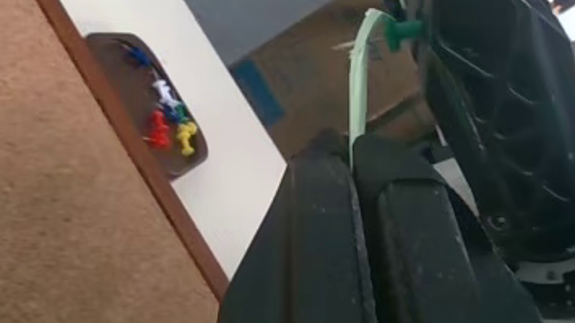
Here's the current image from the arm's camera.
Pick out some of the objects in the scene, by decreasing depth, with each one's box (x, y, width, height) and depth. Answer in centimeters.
- yellow push pin: [175, 122, 23, 34]; 36.8 cm
- brown tray: [86, 32, 122, 147]; 34.8 cm
- red push pin: [145, 109, 27, 40]; 33.7 cm

